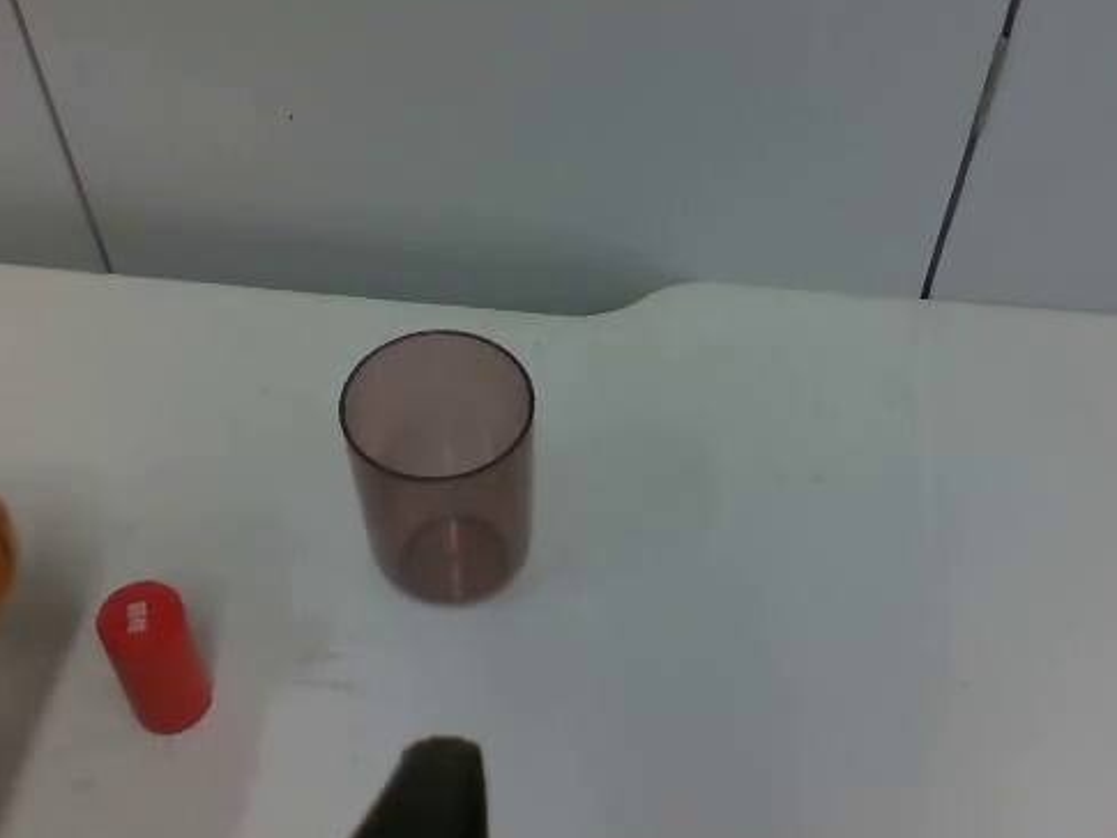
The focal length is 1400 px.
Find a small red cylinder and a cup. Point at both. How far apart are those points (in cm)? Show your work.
Small red cylinder: at (143, 627), depth ≈ 48.2 cm
Cup: at (441, 401), depth ≈ 53.8 cm
Difference across the image ≈ 12.6 cm
Depth difference = 53.8 - 48.2 = 5.6 cm
Straight-line distance = sqrt(difference across the image^2 + depth difference^2) = sqrt(12.6^2 + 5.6^2) = 13.8 cm
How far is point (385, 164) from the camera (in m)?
0.637
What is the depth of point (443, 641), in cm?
55.1
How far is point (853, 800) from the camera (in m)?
0.506
